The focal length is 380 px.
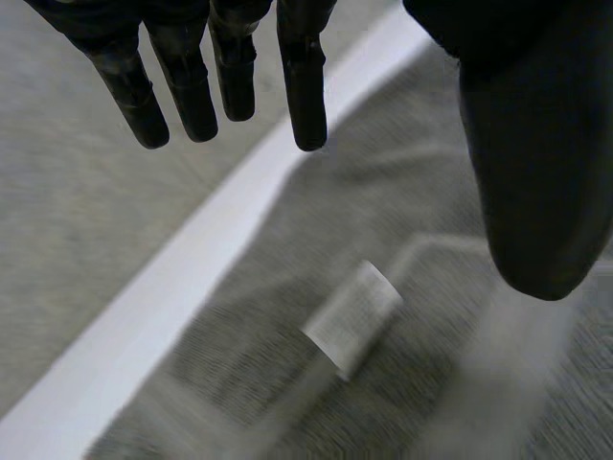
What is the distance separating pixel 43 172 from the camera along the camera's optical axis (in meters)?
0.494

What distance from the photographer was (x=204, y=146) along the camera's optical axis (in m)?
0.631

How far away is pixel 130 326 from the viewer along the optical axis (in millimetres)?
451

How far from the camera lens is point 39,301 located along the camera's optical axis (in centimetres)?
49.6

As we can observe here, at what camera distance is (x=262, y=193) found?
20.17 inches

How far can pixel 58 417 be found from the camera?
0.389 m

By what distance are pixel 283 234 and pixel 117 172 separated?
0.341 meters

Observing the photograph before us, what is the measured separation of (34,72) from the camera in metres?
0.484

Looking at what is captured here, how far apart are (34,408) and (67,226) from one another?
22.9cm

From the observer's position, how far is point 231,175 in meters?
0.655

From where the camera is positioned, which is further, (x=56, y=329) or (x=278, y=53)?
(x=278, y=53)

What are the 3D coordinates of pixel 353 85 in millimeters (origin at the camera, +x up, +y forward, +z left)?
(248, 629, -78)

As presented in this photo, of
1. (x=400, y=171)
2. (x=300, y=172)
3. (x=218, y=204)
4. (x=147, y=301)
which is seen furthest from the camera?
(x=218, y=204)

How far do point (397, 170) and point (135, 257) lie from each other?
17.24 inches

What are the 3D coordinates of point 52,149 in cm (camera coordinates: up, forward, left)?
(11.2, 49.9, 34.2)

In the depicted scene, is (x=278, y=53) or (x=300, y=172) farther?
(x=278, y=53)

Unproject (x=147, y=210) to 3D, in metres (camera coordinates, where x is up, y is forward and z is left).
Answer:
(0.035, 0.579, 0.246)

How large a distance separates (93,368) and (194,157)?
0.347 m

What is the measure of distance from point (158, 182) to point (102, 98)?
0.140m

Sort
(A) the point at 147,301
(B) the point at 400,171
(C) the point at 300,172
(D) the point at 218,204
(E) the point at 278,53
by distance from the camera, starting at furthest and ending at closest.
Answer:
(E) the point at 278,53 → (D) the point at 218,204 → (A) the point at 147,301 → (C) the point at 300,172 → (B) the point at 400,171

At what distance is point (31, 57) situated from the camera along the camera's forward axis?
48.2 centimetres

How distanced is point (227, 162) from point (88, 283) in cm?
28.9
